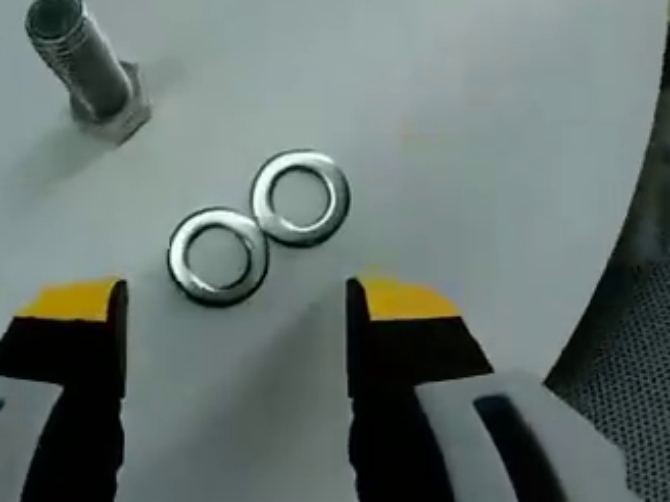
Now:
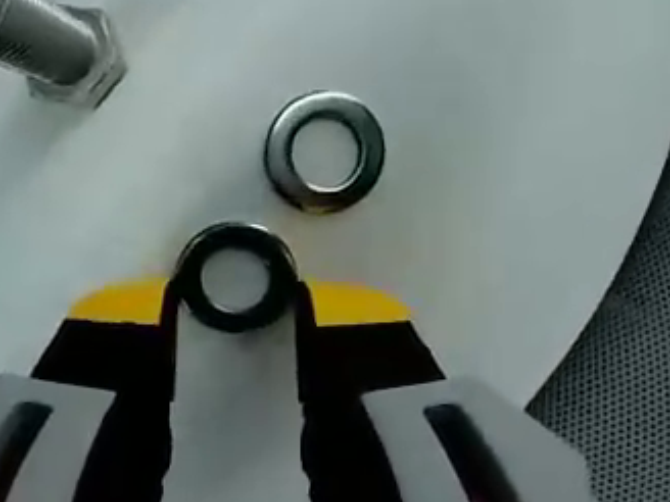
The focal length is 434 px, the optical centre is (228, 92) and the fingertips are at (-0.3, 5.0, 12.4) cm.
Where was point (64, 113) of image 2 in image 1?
[92, 144]
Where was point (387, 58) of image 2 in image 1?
[366, 129]
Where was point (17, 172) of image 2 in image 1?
[42, 190]
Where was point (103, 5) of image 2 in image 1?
[138, 60]
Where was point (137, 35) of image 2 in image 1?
[159, 92]
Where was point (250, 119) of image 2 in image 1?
[245, 166]
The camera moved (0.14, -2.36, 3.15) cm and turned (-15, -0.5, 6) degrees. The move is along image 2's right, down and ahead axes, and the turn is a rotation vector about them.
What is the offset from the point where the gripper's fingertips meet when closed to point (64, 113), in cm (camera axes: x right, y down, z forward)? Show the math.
In image 1: (92, 144)
Lens distortion: small
With the camera's turn undone = (92, 144) rotated by (15, 0.5, -6) degrees = (97, 44)
Parallax in y = 44 - 113 = -69 px
Pixels from centre = 44 - 92 = -48 px
Depth = (focal length * move down - pixels from centre * move ahead) / parallax = (434 * (-2.36) - (-48) * 3.15) / (-69) = (-1024.24 - (-151.2)) / (-69) = -873.04 / (-69) = 12.7 cm
Right of the camera ~ -5.0 cm
Down from the camera ~ 0.6 cm
Offset = (right, down, depth) - fingertips = (-5.0, 0.6, 12.7) - (-0.3, 5.0, 12.4) = (-4.7, -4.4, 0.3) cm
Would the fingertips close on that exact spot? no
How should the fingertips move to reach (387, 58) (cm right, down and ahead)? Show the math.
In image 1: (366, 129)
Lens distortion: small
With the camera's turn undone = (366, 129) rotated by (15, 0.5, -6) degrees = (370, -1)
Parallax in y = -1 - 58 = -59 px
Pixels from centre = -1 - 92 = -93 px
Depth = (focal length * move down - pixels from centre * move ahead) / parallax = (434 * (-2.36) - (-93) * 3.15) / (-59) = (-1024.24 - (-292.95)) / (-59) = -731.29 / (-59) = 12.4 cm
Right of the camera ~ 4.7 cm
Down from the camera ~ -1.0 cm
Offset = (right, down, depth) - fingertips = (4.7, -1.0, 12.4) - (-0.3, 5.0, 12.4) = (5.0, -6.0, 0.0) cm
Would the fingertips close on that exact spot? no
